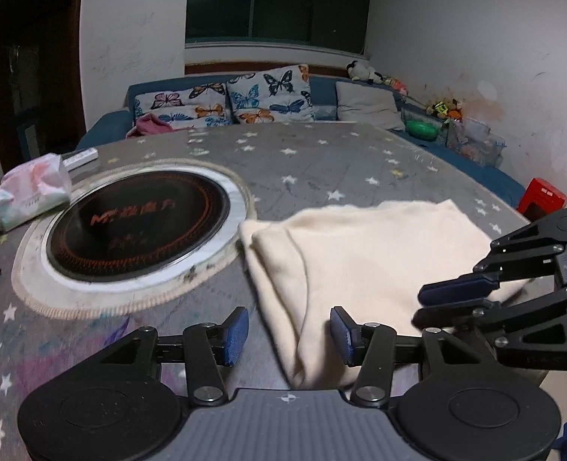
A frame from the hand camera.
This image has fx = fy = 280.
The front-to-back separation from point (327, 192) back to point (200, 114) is 126.0 centimeters.
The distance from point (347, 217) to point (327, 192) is 10.2 centimeters.
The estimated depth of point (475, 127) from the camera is 158.3 centimeters.
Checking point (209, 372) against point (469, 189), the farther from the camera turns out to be point (469, 189).
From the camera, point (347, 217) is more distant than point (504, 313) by 14.5 centimeters.
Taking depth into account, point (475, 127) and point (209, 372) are 223.1 centimeters apart.
